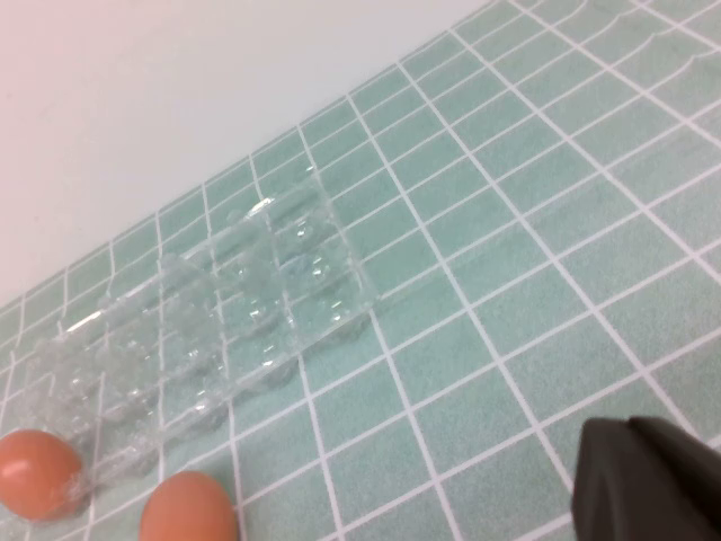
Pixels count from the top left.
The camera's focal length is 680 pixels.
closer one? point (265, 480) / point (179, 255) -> Point (265, 480)
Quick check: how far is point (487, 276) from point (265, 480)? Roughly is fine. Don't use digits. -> Fifteen centimetres
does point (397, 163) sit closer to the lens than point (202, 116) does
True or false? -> True
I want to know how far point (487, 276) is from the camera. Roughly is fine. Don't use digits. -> Thirty-six centimetres
